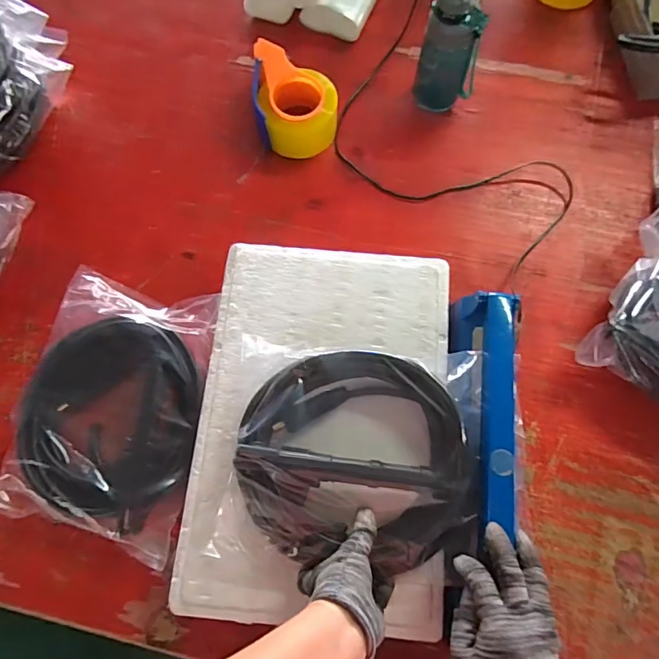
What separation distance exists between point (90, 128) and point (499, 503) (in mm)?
768

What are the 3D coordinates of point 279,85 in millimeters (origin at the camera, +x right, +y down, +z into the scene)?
(-70, -342, 671)

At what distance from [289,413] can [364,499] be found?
0.116m

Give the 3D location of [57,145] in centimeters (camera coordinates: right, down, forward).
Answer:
(-40.6, -27.5, 71.5)

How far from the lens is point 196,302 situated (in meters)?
0.616

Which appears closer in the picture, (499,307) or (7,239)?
(499,307)

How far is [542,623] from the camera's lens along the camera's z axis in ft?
1.333

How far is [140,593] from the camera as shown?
1.789 feet

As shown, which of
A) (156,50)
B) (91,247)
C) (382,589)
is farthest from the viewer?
(156,50)

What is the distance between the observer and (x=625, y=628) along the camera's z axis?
532mm

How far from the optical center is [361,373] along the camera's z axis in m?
0.509

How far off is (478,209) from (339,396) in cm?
36.7

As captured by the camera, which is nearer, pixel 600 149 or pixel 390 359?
pixel 390 359

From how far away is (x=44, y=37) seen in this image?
66.6cm

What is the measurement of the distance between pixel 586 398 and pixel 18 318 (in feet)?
2.460

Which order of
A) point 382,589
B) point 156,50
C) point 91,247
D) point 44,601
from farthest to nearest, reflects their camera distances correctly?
point 156,50, point 91,247, point 44,601, point 382,589

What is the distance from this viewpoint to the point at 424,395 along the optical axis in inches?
19.60

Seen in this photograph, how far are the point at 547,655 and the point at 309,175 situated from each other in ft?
2.061

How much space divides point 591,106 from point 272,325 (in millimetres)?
606

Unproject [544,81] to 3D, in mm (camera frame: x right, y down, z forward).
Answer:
(340, -391, 756)

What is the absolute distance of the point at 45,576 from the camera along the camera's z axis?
1.807ft

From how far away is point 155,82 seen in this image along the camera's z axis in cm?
79.2

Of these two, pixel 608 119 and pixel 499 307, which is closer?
pixel 499 307
